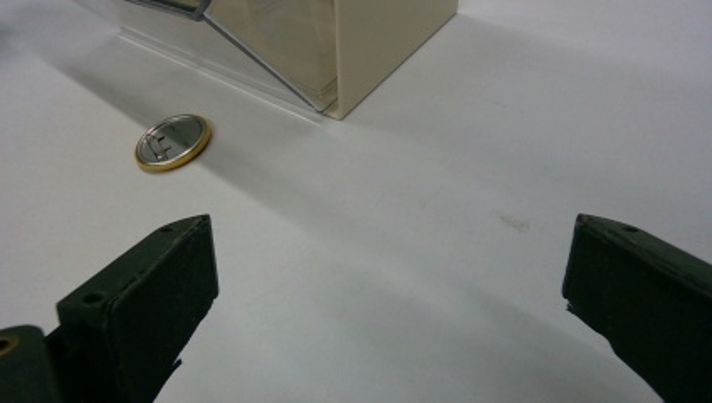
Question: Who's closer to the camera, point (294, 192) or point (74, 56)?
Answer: point (294, 192)

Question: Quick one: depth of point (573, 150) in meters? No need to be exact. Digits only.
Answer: 0.16

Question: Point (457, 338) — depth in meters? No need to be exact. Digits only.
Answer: 0.12

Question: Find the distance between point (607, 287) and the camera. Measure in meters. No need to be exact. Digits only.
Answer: 0.07

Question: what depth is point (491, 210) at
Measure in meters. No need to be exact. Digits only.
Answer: 0.15

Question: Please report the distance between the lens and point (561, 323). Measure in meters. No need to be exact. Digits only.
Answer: 0.12

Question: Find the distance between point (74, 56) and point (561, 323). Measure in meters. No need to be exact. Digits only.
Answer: 0.39

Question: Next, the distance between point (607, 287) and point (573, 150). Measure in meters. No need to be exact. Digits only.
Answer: 0.10

